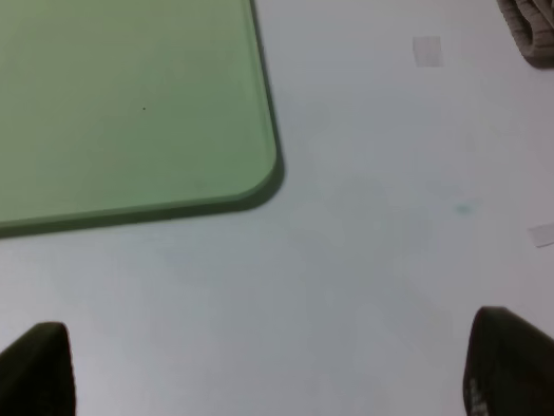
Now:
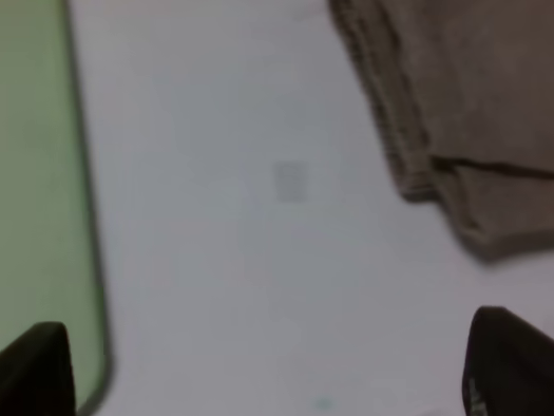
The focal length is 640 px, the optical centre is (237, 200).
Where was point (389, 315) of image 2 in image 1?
[518, 146]
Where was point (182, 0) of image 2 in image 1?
out of view
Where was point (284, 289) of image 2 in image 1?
[421, 125]
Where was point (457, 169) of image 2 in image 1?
out of view
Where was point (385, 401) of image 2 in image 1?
[515, 207]
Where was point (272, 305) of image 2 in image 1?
[411, 135]
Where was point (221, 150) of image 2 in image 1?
[365, 29]
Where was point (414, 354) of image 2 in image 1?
[542, 175]
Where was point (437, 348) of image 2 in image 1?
out of view
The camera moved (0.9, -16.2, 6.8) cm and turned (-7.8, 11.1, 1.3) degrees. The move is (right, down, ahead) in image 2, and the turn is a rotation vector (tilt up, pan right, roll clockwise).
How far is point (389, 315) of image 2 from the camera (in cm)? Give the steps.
Match in image 1: (518, 146)
Lens distortion: small
Corrected for the turn = (518, 146) rotated by (7.8, -11.1, -1.3) degrees = (382, 58)
Disparity in y = 58 - 315 = -257 px
Pixels from centre = 58 - 200 = -142 px
Depth = (focal length * move down - pixels from centre * move ahead) / disparity = (640 * (-16.2) - (-142) * 6.8) / (-257) = (-10368 - (-965.6)) / (-257) = -9402.4 / (-257) = 36.6 cm
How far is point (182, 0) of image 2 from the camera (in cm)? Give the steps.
Match in image 1: out of view, so can't triangulate
Estimated depth ~ 44.4 cm
